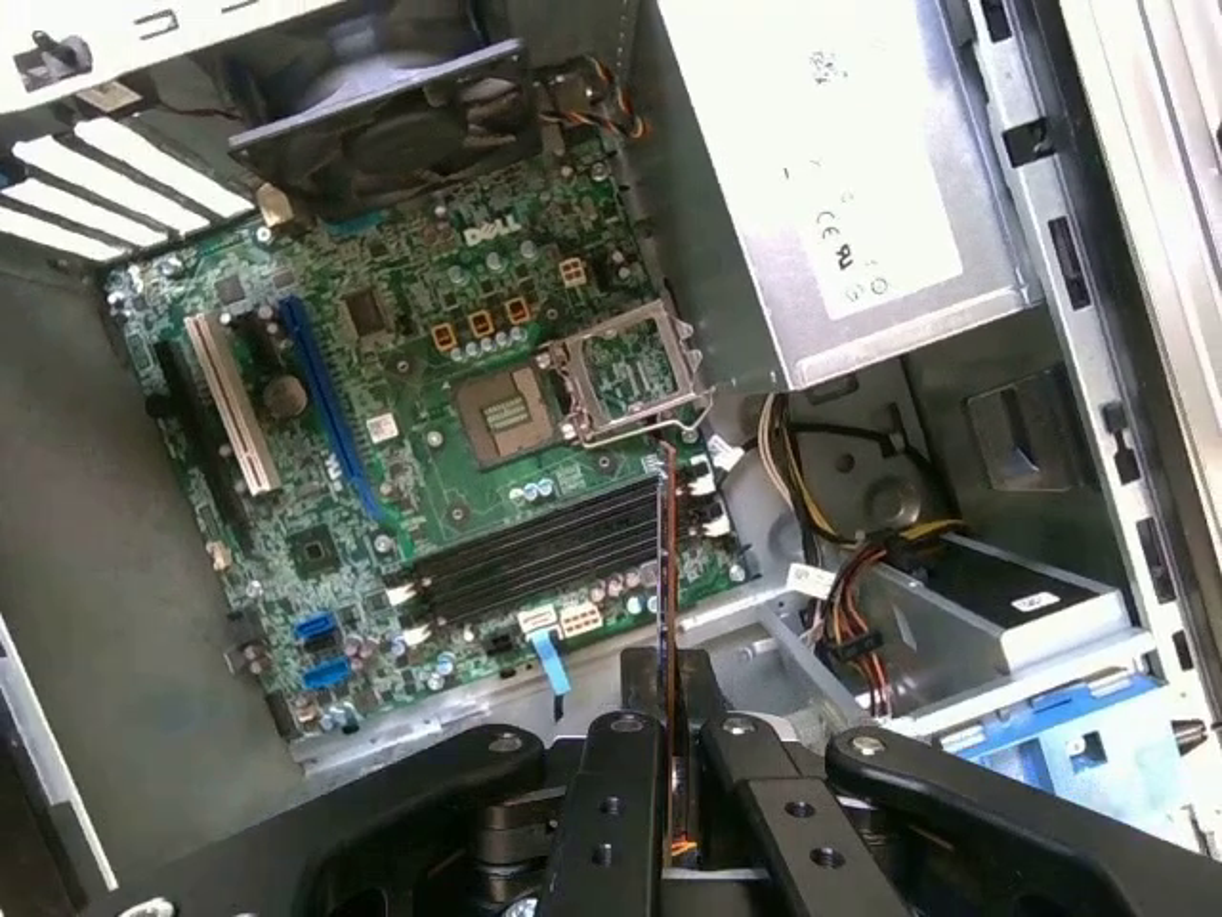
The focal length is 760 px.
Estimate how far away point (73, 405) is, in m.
0.310
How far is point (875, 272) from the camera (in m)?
0.222
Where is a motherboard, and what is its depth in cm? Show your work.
Position in the image: (413, 402)
Edges: (193, 511), (687, 351)
Span in pixels = sqrt((687 - 193)**2 + (511 - 351)**2) = 519 px
Actual span ~ 24.8 cm
Depth = focal length * actual span / span in pixels = 760 * 24.8 / 519 = 36.3 cm
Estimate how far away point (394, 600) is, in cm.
34.8
